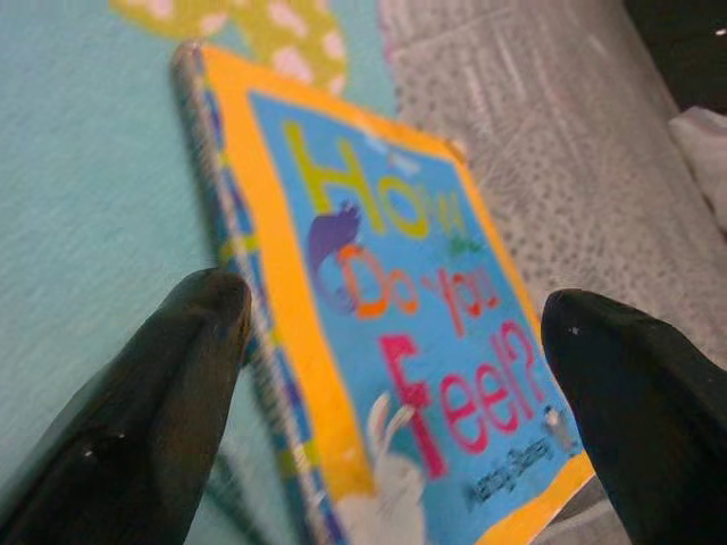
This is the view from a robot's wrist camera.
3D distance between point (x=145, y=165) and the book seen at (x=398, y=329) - 9 centimeters
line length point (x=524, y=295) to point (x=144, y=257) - 19 centimeters
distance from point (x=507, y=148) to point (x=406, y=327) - 24 centimeters
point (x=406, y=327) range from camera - 16 centimeters
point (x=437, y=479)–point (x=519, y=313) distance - 11 centimeters
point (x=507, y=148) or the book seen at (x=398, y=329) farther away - point (x=507, y=148)
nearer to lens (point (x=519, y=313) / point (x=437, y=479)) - point (x=437, y=479)
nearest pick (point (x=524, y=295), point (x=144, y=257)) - point (x=144, y=257)
